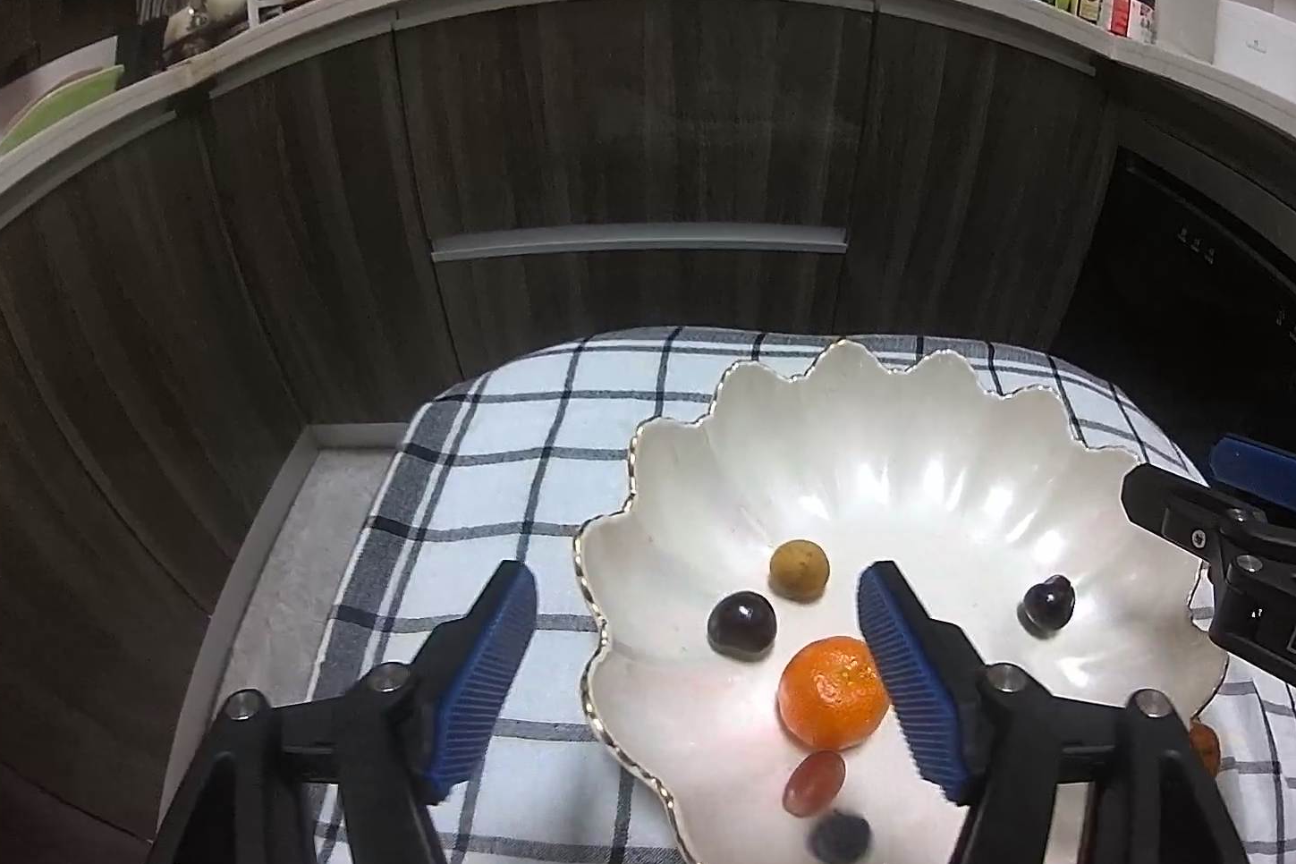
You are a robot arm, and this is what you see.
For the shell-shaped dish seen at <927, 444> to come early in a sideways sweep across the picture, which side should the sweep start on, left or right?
right
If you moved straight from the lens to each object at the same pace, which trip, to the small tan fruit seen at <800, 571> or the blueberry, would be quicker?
the blueberry
